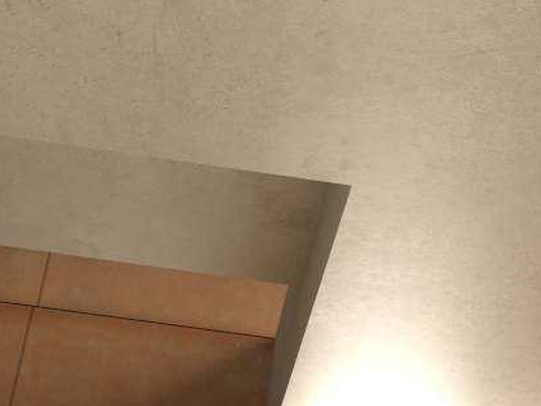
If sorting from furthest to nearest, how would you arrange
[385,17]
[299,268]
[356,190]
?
[299,268] > [356,190] > [385,17]

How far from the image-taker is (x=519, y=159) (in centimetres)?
219

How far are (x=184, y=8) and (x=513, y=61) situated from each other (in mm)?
554

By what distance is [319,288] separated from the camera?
2.84 m

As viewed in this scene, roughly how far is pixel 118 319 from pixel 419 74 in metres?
3.07

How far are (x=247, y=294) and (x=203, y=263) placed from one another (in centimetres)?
152

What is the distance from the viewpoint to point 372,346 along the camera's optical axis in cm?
316

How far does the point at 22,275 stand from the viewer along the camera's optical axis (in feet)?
16.4

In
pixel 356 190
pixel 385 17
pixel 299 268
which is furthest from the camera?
pixel 299 268

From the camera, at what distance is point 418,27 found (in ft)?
6.10

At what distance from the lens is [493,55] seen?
1.90 m

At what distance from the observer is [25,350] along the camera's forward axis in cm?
474

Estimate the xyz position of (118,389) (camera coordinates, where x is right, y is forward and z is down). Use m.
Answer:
(-0.61, 4.70, 0.75)

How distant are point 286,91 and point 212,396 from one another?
2834 millimetres

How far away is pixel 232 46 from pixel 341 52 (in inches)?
7.4

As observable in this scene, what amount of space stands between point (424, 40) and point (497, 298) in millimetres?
1062

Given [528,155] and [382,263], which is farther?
[382,263]

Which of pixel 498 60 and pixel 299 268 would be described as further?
pixel 299 268

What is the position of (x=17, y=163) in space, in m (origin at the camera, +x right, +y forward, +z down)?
(-0.67, 3.09, -0.11)

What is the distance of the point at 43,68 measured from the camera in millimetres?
2100

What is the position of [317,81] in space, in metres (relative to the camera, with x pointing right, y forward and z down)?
(0.08, 2.03, -0.22)

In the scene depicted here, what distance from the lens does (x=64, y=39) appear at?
2010mm
